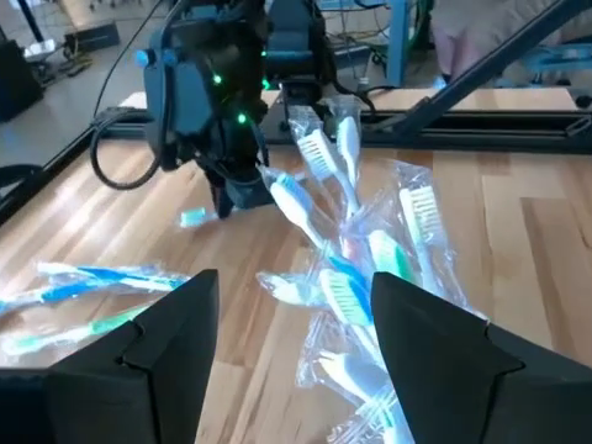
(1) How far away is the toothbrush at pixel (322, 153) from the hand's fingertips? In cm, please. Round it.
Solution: 16cm from the fingertips.
